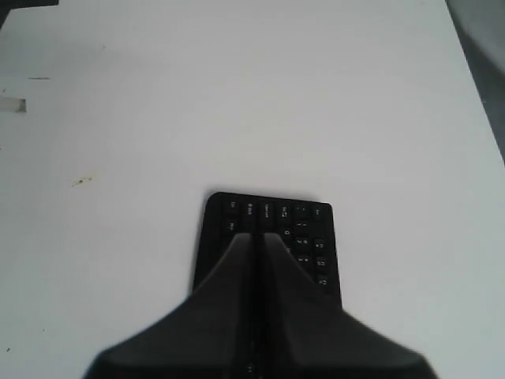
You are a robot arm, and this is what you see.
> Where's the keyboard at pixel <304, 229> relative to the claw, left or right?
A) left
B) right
B) right
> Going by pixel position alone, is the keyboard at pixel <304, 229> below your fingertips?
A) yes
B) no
B) no
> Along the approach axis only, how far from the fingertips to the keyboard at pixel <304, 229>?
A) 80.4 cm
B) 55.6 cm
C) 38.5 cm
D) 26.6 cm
D) 26.6 cm
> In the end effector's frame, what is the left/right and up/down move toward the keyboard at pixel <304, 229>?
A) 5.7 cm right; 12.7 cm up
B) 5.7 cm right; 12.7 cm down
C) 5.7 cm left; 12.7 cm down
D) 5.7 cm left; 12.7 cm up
B) 5.7 cm right; 12.7 cm down
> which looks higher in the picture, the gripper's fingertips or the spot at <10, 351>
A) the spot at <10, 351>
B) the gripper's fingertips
B) the gripper's fingertips
